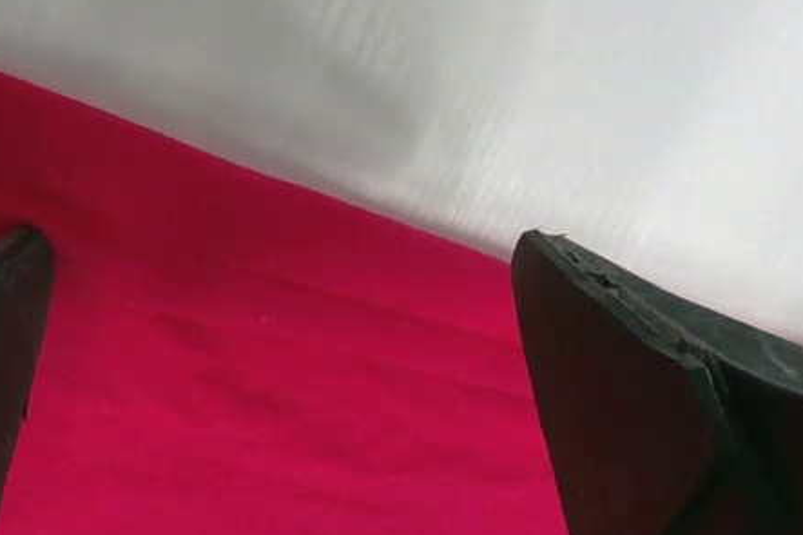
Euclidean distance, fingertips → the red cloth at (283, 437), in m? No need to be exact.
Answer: The fingertips are 0.07 m from the red cloth at (283, 437).
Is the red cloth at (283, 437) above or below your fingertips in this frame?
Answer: In the frame, the red cloth at (283, 437) is below the fingertips.
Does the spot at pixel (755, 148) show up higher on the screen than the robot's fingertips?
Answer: Yes.
